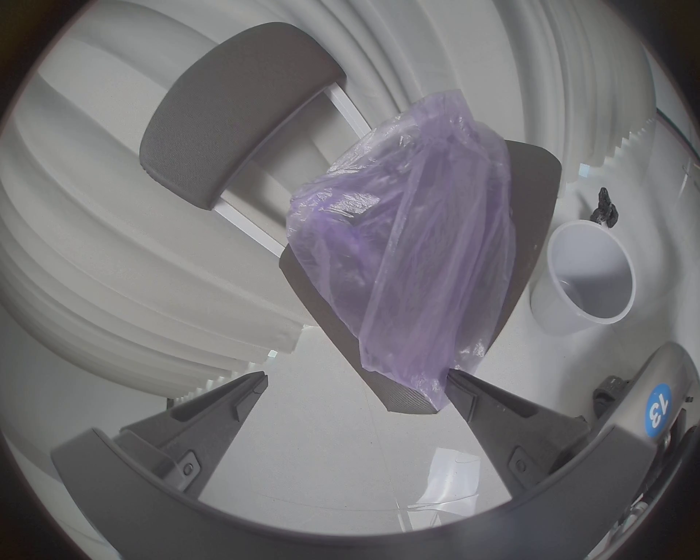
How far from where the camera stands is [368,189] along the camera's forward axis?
0.840 ft

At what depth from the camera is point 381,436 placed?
0.49 meters

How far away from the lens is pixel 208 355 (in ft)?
2.46

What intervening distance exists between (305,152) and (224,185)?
0.690 ft

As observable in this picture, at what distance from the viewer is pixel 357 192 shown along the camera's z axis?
25.6cm

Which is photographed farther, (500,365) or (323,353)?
(323,353)

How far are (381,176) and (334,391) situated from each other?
695 mm

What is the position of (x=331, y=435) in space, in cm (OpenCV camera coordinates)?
(-6.4, 55.7, 56.7)

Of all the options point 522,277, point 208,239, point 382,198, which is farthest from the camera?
point 208,239

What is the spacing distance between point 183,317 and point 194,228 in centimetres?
33.8

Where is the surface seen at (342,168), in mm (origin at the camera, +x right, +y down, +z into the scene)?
(-11, -189, 290)

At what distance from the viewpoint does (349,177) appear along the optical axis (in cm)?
27.6

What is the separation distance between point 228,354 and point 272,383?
266 millimetres

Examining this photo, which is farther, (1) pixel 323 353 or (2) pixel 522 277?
(1) pixel 323 353

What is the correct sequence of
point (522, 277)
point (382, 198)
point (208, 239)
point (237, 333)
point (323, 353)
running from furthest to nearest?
point (323, 353)
point (237, 333)
point (208, 239)
point (382, 198)
point (522, 277)

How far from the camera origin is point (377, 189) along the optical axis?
0.829 ft

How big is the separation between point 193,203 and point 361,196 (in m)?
0.29

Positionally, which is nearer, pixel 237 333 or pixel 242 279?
pixel 242 279

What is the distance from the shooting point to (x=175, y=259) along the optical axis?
36.0 cm

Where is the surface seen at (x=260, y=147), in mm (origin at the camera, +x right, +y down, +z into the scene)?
(-161, -243, 279)

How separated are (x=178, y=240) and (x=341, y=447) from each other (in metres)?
0.79

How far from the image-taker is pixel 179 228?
321 millimetres

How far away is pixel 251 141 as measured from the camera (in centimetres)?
25.8
